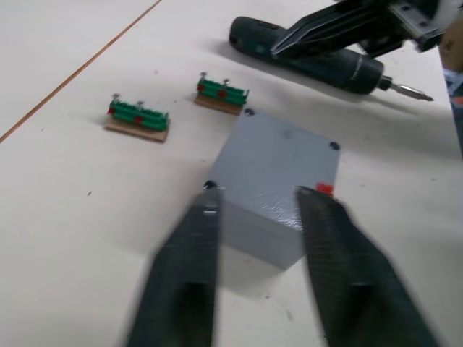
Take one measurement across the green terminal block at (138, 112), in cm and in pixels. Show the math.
True size ≈ 4.8 cm
Opposite edges: (110, 104), (168, 122)
Apparent size = √((168 - 110)² + (122 - 104)²) = 61 px
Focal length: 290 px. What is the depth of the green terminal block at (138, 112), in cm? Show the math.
Distance = focal length × true size / apparent size = 290 × 4.8 / 61 = 22.8 cm
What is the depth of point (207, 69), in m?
0.307
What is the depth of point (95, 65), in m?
0.284
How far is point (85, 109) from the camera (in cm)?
24.9
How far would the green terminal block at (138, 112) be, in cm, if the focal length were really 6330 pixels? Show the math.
Distance = focal length × true size / apparent size = 6330 × 4.8 / 61 = 498.1 cm
